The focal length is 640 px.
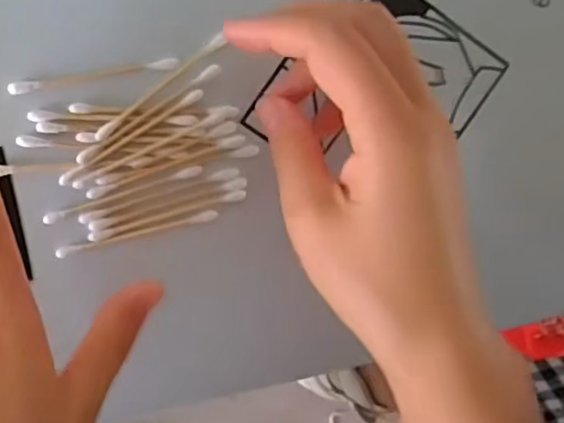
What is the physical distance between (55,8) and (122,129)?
0.058 meters

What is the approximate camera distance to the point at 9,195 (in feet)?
0.840

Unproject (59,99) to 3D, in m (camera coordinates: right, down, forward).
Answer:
(-0.094, -0.047, 0.254)

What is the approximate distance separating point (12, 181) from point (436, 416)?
0.184 metres

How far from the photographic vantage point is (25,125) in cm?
25.2

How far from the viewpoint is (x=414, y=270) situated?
0.226 metres

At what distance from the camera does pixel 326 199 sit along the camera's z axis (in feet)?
0.751

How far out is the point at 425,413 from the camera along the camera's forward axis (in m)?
0.234

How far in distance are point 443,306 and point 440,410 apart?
0.113 ft

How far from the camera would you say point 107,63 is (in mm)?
259

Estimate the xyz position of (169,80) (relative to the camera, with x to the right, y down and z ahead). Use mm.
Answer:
(-49, -56, 266)

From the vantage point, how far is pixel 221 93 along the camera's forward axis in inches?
10.86

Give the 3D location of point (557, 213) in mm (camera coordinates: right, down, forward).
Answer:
(166, -1, 437)

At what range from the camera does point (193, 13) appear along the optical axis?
26.6 centimetres

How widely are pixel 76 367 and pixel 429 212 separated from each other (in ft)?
0.438

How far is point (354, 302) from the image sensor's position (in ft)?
0.759
